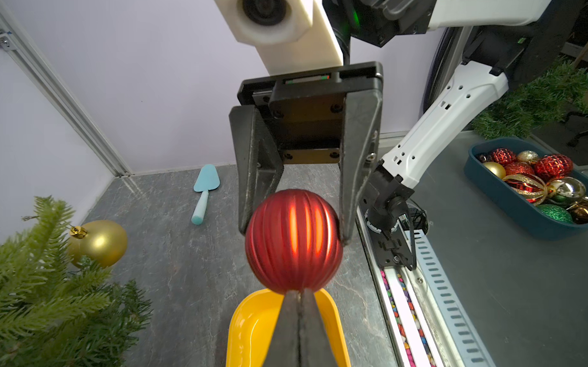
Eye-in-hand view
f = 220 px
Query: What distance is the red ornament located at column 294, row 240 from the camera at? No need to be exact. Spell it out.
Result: ninety-five millimetres
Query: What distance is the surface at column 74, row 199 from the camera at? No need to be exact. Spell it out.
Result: five hundred ninety-five millimetres
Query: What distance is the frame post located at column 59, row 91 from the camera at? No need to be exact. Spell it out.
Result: five hundred forty-six millimetres
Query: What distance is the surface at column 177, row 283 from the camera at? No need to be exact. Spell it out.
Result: four hundred forty-three millimetres
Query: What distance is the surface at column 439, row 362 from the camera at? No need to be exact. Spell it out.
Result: three hundred twenty-seven millimetres
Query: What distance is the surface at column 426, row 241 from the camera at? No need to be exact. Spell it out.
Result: four hundred fifty-nine millimetres
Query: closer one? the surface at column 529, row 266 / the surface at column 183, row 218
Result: the surface at column 529, row 266
